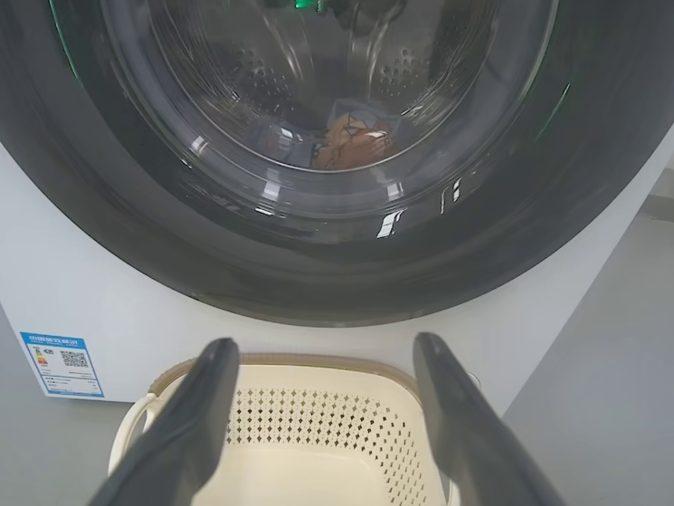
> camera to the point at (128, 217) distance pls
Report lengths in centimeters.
About 34.3 centimeters.
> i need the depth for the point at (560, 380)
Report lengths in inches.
About 27.3 inches.
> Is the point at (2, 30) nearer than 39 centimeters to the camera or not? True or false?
True.
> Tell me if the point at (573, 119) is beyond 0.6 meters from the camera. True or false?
False.
